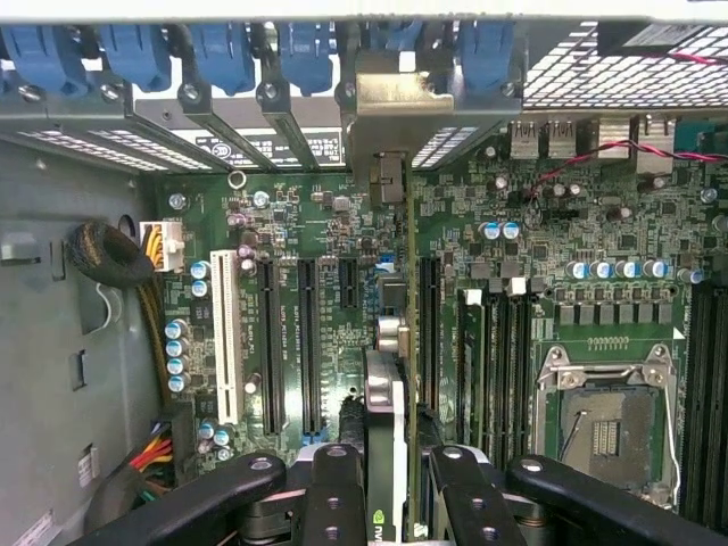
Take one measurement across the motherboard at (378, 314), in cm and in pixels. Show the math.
Real span ≈ 27.6 cm
Edges: (165, 301), (689, 334)
Span in the image = √((689 − 165)² + (334 − 301)²) = 525 px
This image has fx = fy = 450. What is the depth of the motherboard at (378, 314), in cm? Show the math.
Distance = focal length × real span ÷ span in the image = 450 × 27.6 ÷ 525 = 23.7 cm
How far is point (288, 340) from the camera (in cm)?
23.1
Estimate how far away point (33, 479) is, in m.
0.147
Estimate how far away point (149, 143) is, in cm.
15.0
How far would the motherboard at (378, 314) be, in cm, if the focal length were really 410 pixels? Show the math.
Distance = focal length × real span ÷ span in the image = 410 × 27.6 ÷ 525 = 21.6 cm
